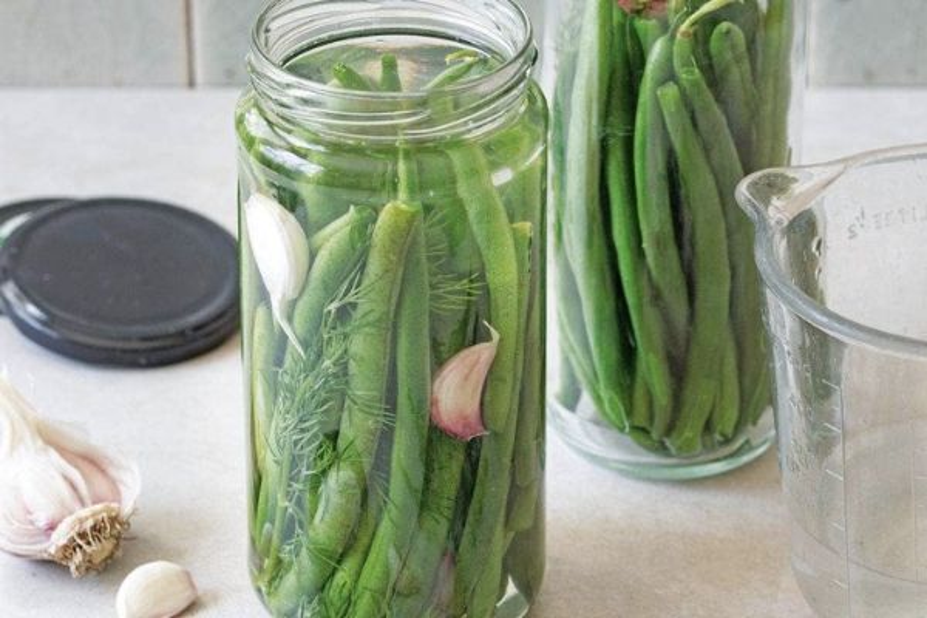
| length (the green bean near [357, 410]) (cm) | 11.0 |
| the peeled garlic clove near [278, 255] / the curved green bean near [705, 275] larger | curved green bean |
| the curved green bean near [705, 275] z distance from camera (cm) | 73.9 |
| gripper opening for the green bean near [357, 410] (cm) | 1.0 |
